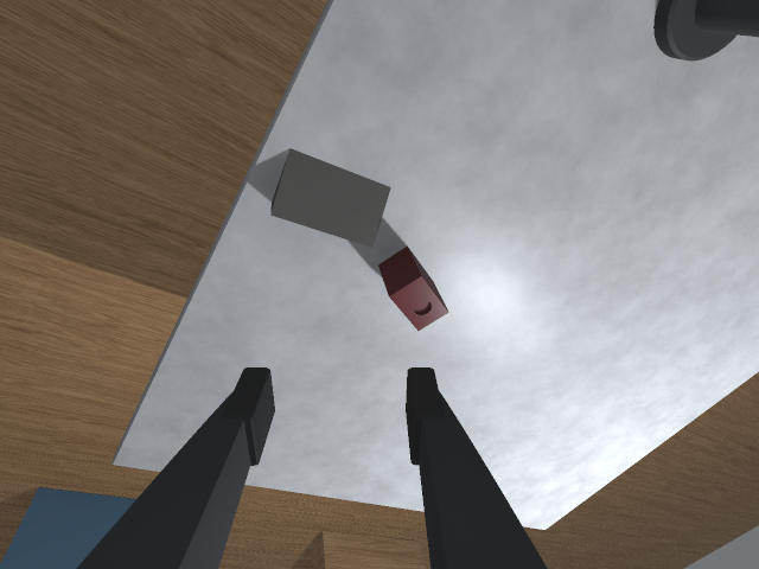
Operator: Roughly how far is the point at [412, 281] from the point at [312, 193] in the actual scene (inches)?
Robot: 5.3 inches
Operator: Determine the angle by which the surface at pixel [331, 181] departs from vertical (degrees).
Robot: 63°
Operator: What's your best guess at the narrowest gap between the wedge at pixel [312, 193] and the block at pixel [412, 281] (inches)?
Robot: 1.6 inches
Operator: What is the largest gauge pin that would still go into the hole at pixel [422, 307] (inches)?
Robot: 0.8 inches
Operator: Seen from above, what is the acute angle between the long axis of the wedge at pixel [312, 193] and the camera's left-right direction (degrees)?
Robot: 25°
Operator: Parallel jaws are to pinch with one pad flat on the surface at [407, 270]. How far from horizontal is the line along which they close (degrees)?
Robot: 0°
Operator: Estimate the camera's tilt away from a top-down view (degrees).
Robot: 36°
